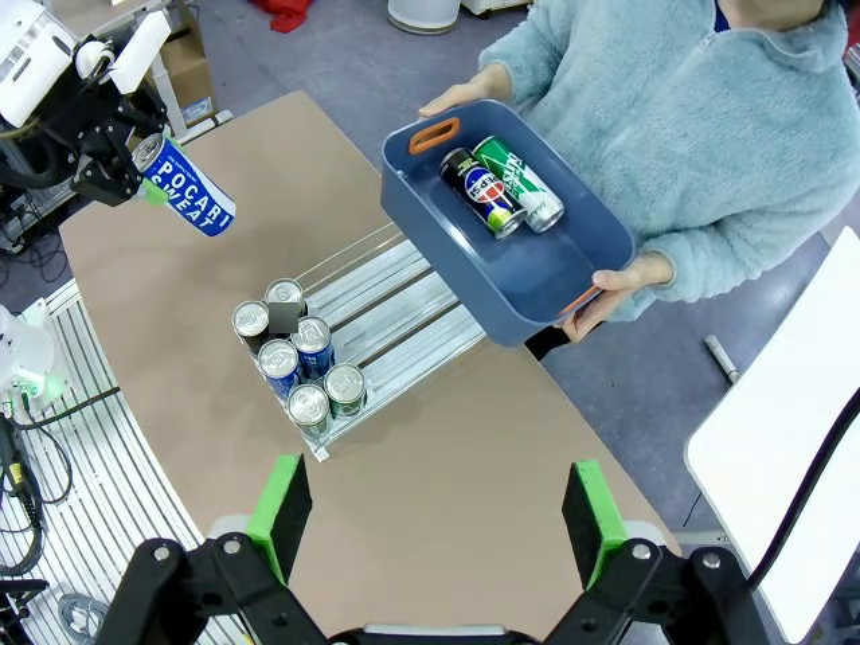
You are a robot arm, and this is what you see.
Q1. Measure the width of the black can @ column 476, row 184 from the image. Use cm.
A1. 4.9 centimeters

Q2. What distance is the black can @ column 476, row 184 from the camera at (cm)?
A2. 57.2 centimeters

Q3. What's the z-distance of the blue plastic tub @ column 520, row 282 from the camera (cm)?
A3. 59.2 centimeters

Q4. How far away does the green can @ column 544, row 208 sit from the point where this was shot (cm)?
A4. 56.7 centimeters

